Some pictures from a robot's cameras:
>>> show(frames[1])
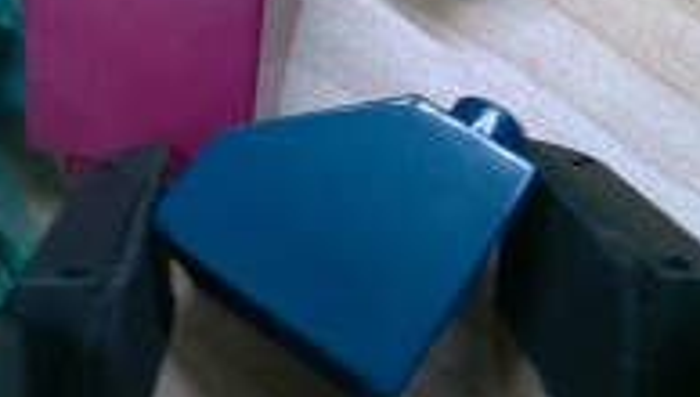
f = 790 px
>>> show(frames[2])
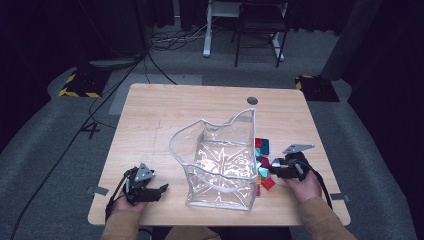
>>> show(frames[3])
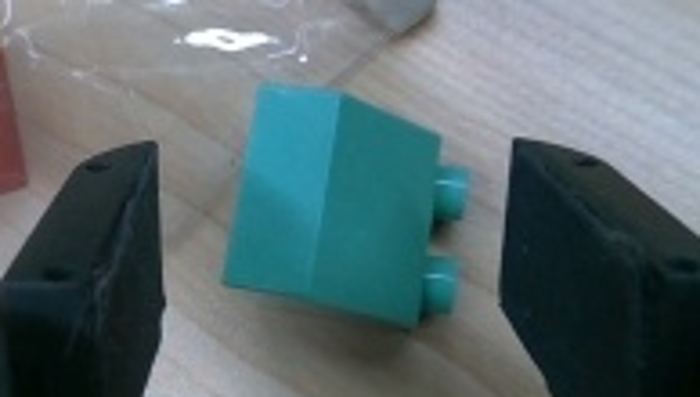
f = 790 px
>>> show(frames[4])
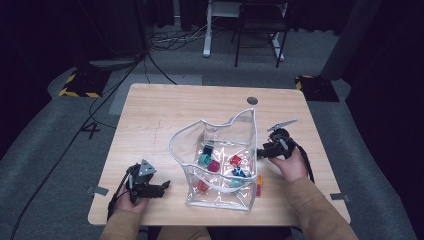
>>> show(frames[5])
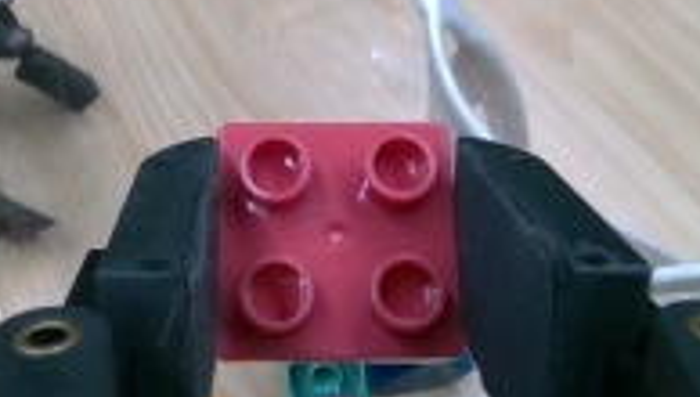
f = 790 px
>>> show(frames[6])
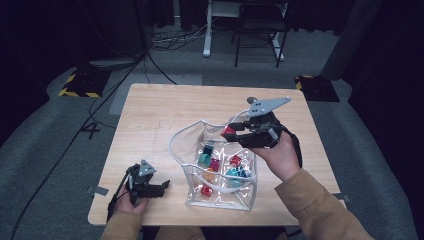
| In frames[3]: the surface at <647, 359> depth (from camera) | 7.6 centimeters |
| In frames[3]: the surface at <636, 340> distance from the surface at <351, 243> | 5.0 centimeters |
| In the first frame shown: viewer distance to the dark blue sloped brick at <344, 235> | 7.5 centimeters |
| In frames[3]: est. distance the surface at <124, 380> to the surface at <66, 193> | 2.2 centimeters |
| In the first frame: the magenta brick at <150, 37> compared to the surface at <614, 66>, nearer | the magenta brick at <150, 37> |
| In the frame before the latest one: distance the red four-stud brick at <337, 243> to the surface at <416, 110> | 31.8 centimeters |
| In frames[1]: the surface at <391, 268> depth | 7.4 centimeters |
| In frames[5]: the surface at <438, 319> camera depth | 10.2 centimeters |
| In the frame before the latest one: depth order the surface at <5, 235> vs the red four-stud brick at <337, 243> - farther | the surface at <5, 235> |
